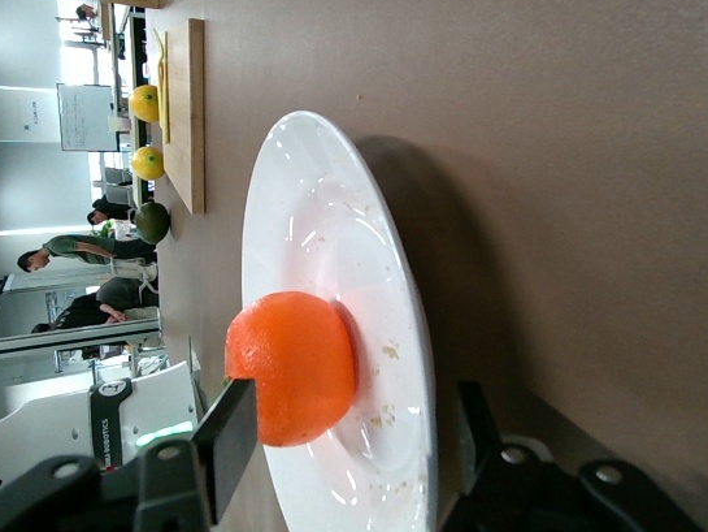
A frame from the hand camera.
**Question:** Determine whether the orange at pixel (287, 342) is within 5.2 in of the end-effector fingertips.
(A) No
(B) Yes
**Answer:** (B) Yes

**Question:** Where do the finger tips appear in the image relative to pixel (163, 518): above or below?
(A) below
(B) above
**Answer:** (B) above

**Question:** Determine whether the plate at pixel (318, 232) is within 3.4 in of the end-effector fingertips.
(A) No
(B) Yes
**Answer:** (A) No

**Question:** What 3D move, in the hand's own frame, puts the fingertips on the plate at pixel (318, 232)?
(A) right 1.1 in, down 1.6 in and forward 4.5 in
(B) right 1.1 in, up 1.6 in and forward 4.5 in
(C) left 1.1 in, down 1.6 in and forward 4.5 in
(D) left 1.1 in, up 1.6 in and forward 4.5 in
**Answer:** (D) left 1.1 in, up 1.6 in and forward 4.5 in

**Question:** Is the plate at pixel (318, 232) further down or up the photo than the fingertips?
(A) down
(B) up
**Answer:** (B) up

